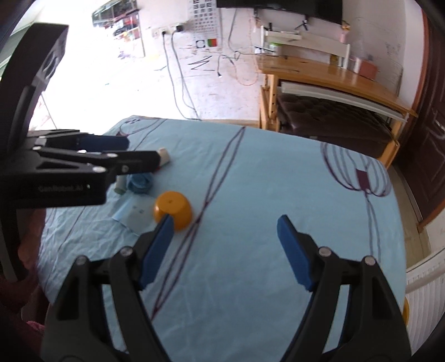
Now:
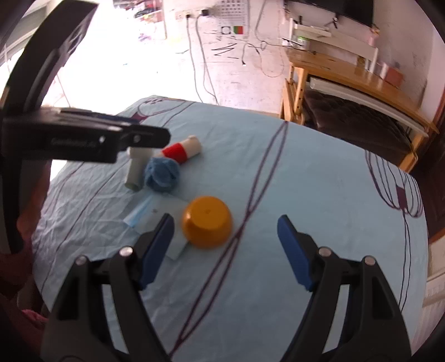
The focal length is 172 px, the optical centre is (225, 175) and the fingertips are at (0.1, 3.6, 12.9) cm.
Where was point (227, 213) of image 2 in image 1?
[184, 202]
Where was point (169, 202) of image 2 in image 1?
[145, 200]
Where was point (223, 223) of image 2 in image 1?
[181, 209]
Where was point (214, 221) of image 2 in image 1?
[175, 208]
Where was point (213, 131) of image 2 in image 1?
[180, 143]
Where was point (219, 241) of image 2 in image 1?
[182, 225]
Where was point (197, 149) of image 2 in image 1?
[167, 159]
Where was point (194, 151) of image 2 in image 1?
[165, 160]
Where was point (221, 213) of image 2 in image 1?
[180, 202]
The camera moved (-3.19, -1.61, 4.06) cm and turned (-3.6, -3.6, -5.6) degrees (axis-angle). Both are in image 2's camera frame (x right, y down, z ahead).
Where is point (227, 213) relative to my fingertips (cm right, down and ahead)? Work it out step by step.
Match in image 1: (184, 202)
Lens distortion: small
Corrected for the turn = (184, 202) rotated by (3.6, 3.6, 5.6) degrees = (194, 187)
Shift in x = 194 - 227 = -33 px
Pixels from centre = 194 - 225 = -31 px
Depth = (focal length · move right - pixels from centre · move ahead) / shift = (172 · (-3.19) - (-31) · 4.06) / (-33) = (-548.68 - (-125.86)) / (-33) = -422.82 / (-33) = 12.8 cm
Right of the camera = (x - centre x) · depth / focal length = (227 - 225) · 12.8 / 172 = 0.1 cm
Down from the camera = (y - centre y) · depth / focal length = (213 - 175) · 12.8 / 172 = 2.8 cm
Offset = (right, down, depth) - fingertips = (0.1, 2.8, 12.8) - (0.1, 3.6, 12.9) = (0.0, -0.8, -0.1) cm
Between the fingers? yes
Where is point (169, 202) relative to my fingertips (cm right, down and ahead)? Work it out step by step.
Match in image 1: (145, 200)
Lens distortion: too large to triangulate
Depth by eye ≈ 14.8 cm
Right of the camera ≈ -5.1 cm
Down from the camera ≈ 2.4 cm
Offset = (right, down, depth) - fingertips = (-5.1, 2.4, 14.8) - (0.1, 3.6, 12.9) = (-5.2, -1.2, 1.9) cm
Between the fingers? no
